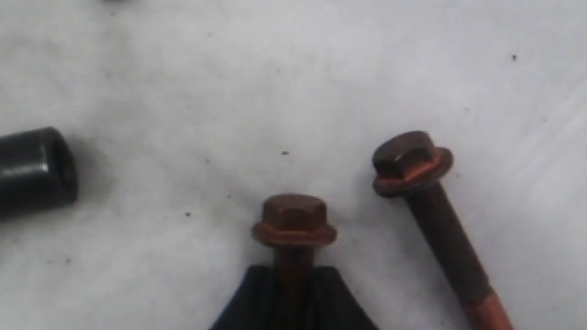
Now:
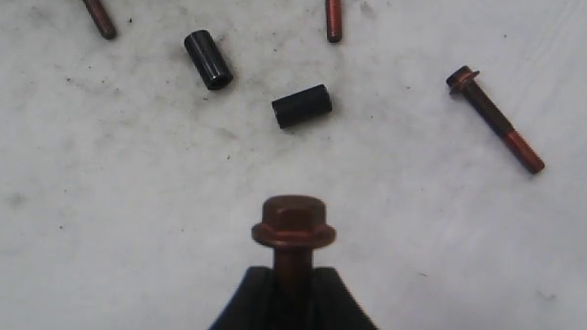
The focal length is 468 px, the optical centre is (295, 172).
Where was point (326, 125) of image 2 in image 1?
[64, 226]
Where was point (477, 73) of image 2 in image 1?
[447, 164]
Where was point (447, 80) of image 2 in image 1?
[378, 163]
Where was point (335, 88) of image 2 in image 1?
[94, 129]
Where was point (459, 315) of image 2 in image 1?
out of view
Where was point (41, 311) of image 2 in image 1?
out of view
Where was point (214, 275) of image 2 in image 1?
out of view
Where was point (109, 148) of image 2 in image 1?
out of view
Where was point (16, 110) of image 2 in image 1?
out of view
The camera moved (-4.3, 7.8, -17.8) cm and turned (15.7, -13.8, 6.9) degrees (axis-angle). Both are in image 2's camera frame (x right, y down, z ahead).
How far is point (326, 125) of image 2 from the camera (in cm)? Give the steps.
Same point in image 1: (64, 226)
Lens distortion: small
Without the rotation = (64, 226) rotated by (-15.7, 13.8, -6.9) degrees = (195, 375)
Disparity in y = 375 − 125 = 250 px
Pixels from centre = 375 − 172 = 203 px
Depth = (focal length × move down − pixels from centre × move ahead) / disparity = (468 × 7.8 − 203 × (-17.8)) / 250 = (3650.4 − (-3613.4)) / 250 = 7263.8 / 250 = 29.1 cm
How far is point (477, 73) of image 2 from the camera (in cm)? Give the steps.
Same point in image 1: (447, 164)
Lens distortion: small
Without the rotation = (447, 164) rotated by (-15.7, 13.8, -6.9) degrees = (599, 273)
Disparity in y = 273 − 73 = 200 px
Pixels from centre = 273 − 172 = 101 px
Depth = (focal length × move down − pixels from centre × move ahead) / disparity = (468 × 7.8 − 101 × (-17.8)) / 200 = (3650.4 − (-1797.8)) / 200 = 5448.2 / 200 = 27.2 cm
